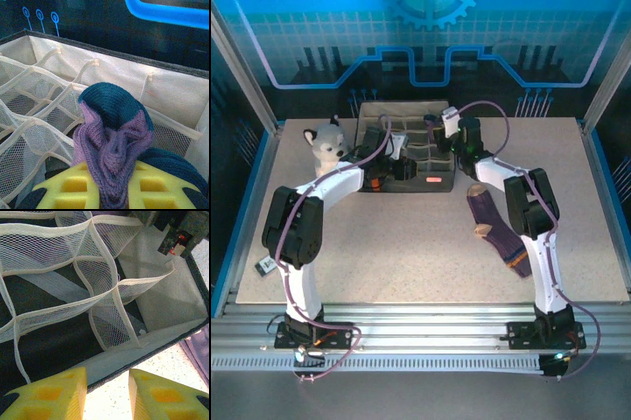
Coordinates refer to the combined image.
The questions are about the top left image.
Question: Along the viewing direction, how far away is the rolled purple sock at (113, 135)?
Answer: 3.4in

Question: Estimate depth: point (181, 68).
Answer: 7.2in

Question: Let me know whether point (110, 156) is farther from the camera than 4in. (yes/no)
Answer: No

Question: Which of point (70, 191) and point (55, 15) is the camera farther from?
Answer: Point (55, 15)

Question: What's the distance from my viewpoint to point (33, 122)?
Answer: 6.6in

